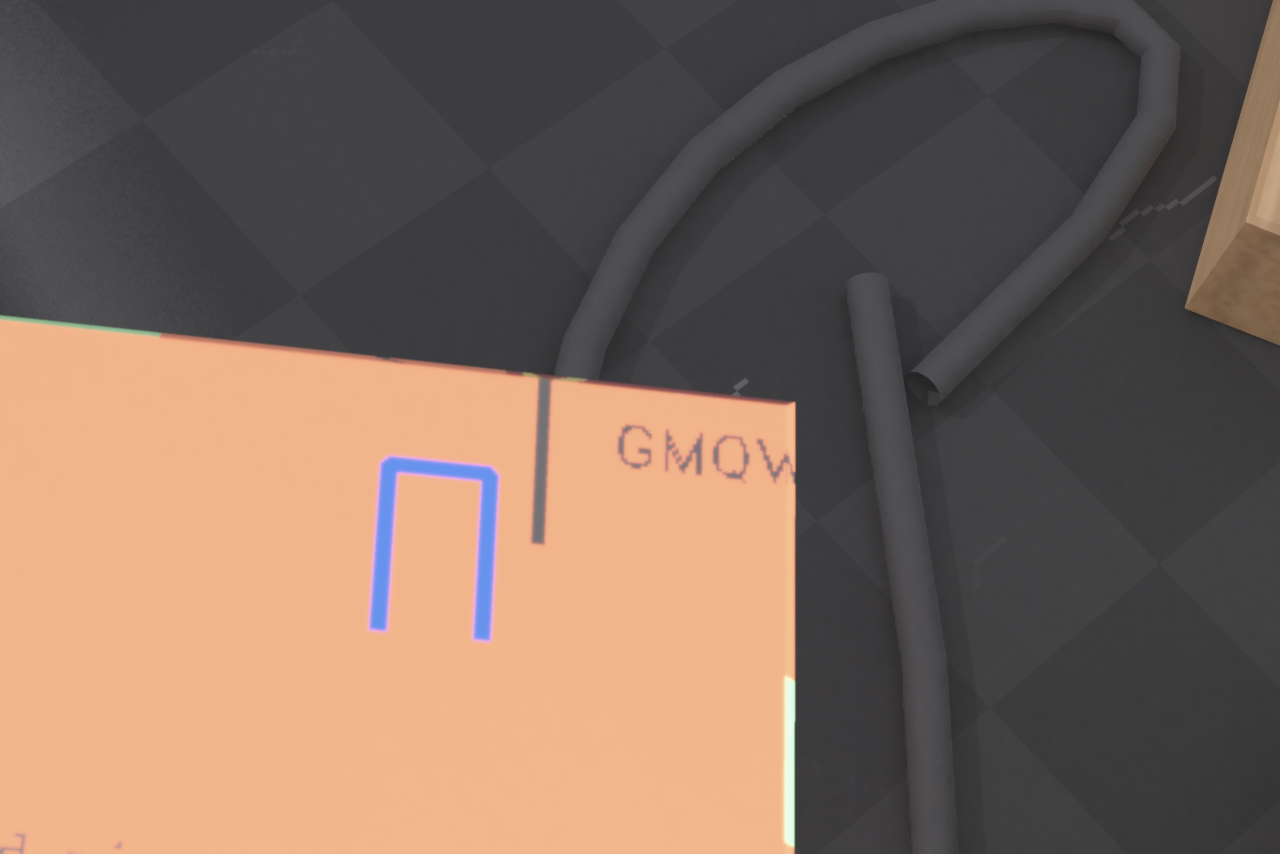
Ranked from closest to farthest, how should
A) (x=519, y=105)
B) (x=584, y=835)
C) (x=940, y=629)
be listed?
1. (x=584, y=835)
2. (x=940, y=629)
3. (x=519, y=105)

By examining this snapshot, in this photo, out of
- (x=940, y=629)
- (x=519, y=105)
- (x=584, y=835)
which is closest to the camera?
(x=584, y=835)

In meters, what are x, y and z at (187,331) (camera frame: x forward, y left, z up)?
(0.422, 0.061, 0.013)

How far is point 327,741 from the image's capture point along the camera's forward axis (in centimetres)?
20.6

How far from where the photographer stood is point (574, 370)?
1.390 ft

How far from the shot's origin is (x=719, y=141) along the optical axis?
44.5cm

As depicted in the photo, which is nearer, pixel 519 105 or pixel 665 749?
pixel 665 749

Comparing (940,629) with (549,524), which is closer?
(549,524)

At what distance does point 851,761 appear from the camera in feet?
1.353

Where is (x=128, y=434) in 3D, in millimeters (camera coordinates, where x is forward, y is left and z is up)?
(213, 35, -1)

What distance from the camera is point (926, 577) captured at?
0.420m

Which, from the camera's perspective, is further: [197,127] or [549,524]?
[197,127]

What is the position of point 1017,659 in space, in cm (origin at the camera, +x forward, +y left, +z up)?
(42.4, -5.1, -3.1)

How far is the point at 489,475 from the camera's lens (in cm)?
21.7

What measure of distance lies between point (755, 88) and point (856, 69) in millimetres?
16

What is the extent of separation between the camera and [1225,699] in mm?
427

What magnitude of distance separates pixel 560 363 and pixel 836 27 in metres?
0.075

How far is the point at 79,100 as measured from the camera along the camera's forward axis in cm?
43.5

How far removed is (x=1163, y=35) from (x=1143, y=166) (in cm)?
2.3

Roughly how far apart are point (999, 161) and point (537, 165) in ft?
0.225

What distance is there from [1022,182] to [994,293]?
0.077 feet

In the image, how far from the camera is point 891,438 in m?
0.428

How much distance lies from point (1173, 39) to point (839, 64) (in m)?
0.053
